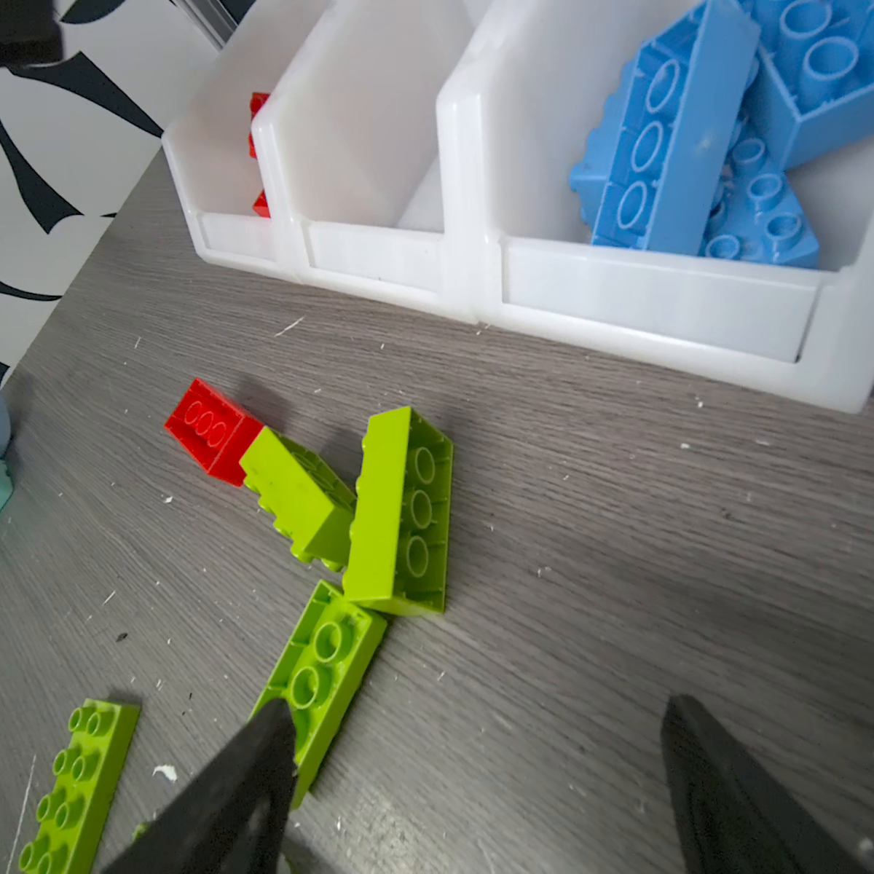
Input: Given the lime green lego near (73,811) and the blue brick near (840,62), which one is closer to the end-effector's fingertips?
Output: the blue brick
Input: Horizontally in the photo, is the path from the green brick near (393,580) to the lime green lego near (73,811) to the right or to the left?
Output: left
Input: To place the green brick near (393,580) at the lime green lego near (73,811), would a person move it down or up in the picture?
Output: down
